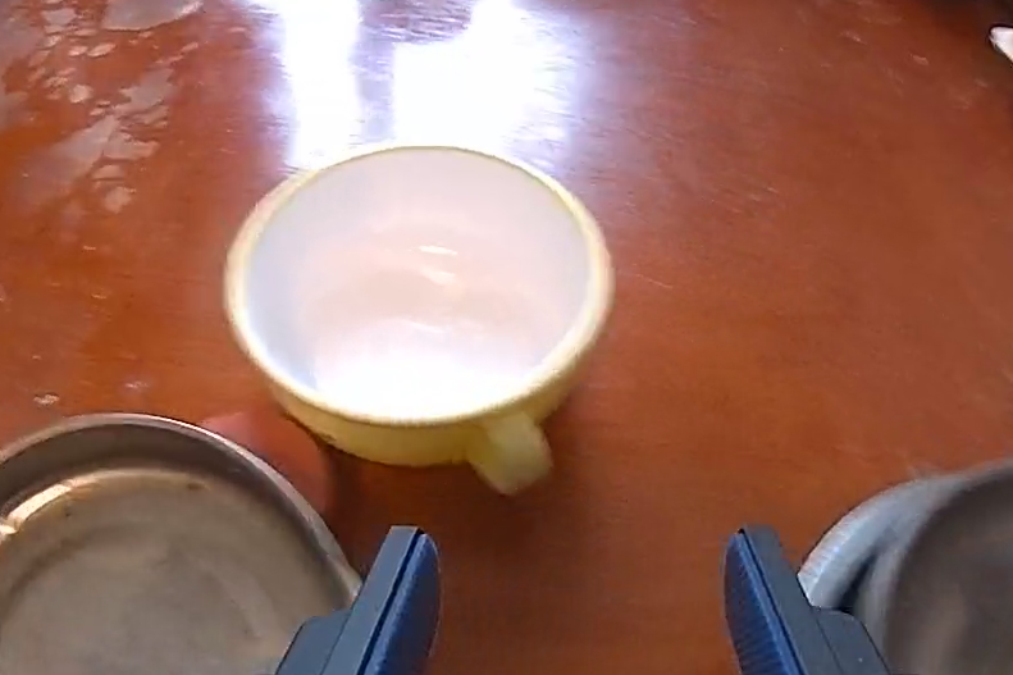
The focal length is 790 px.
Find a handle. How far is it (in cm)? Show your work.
Location: (511, 454)
Opposite edges: (491, 419), (526, 488)
Span in the image = √((526 - 491)² + (488 - 419)²) = 77 px
Physical span ≈ 2.2 cm
Distance = focal length × physical span / span in the image = 790 × 2.2 / 77 = 22.6 cm
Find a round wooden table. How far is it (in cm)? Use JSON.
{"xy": [724, 115], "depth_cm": 37.7}
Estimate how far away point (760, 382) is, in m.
0.279
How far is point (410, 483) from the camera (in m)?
0.237
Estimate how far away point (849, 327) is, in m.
0.302
